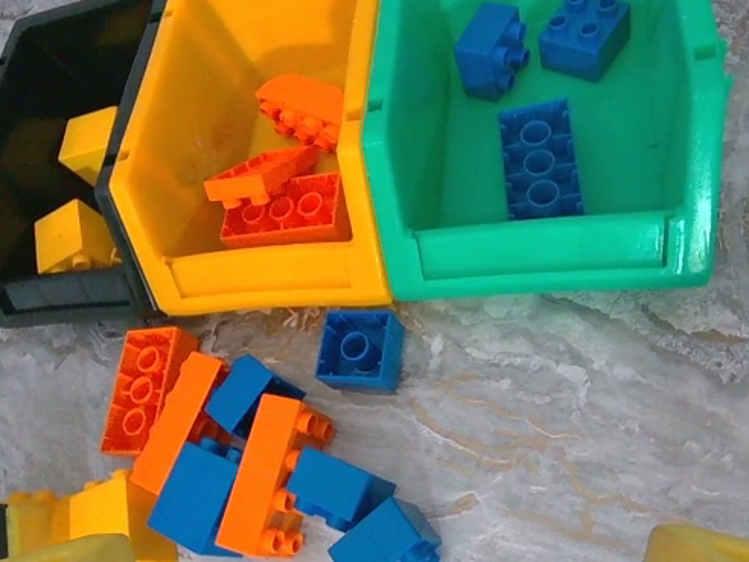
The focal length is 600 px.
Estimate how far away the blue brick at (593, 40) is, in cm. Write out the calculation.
True size ≈ 3.5 cm
Edge pixels: (556, 14), (615, 56)
Size in pixels = √((615 - 556)² + (56 - 14)²) = 72 px
Depth = focal length × true size / size in pixels = 600 × 3.5 / 72 = 29.2 cm
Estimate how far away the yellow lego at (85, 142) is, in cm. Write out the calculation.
True size ≈ 3.9 cm
Edge pixels: (77, 172), (94, 111)
Size in pixels = √((94 - 77)² + (172 - 111)²) = 63 px
Depth = focal length × true size / size in pixels = 600 × 3.9 / 63 = 37.1 cm
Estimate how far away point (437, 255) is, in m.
0.234
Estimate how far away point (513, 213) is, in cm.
25.4
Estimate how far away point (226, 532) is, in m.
0.236
